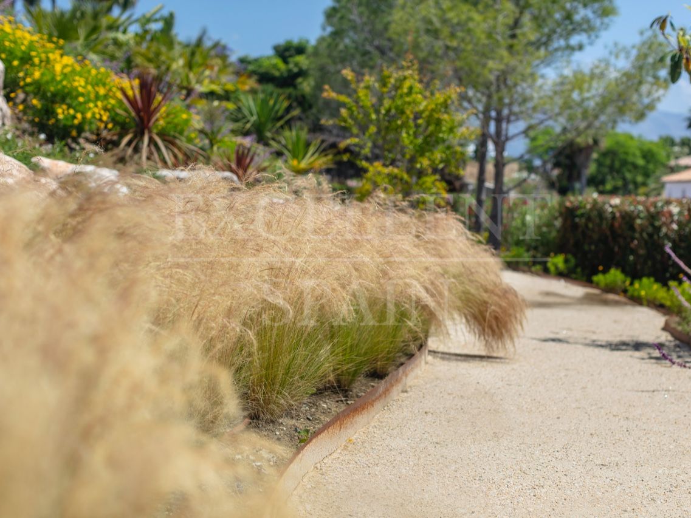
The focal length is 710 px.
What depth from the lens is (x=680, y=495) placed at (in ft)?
12.3

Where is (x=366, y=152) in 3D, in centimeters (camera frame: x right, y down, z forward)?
(38, -190, 1268)

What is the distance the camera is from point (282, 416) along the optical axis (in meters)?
4.40

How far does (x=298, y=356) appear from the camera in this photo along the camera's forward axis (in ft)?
14.3

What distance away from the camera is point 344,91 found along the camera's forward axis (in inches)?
1000

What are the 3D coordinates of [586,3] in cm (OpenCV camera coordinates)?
(716, -759, 2106)

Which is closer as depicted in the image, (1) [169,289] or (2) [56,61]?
(1) [169,289]

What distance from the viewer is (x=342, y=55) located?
25648 millimetres

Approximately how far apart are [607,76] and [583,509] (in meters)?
18.5

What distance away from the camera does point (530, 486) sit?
3.86 metres

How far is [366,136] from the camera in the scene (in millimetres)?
12355

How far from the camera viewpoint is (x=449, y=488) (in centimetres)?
380

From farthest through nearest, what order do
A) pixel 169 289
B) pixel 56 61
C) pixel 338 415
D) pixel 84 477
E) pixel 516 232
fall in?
1. pixel 516 232
2. pixel 56 61
3. pixel 338 415
4. pixel 169 289
5. pixel 84 477

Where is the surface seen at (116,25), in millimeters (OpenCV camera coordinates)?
(-6912, -7062, 21721)

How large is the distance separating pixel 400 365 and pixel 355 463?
1953 mm

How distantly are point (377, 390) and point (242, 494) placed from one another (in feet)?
7.26

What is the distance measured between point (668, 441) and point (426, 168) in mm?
8092

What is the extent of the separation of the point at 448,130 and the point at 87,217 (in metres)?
10.1

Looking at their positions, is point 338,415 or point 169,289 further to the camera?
point 338,415

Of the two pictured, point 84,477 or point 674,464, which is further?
point 674,464

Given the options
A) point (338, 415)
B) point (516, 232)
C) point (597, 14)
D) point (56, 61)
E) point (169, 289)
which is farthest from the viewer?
point (597, 14)

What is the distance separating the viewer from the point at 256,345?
3.97 meters

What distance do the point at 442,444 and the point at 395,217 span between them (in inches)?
103
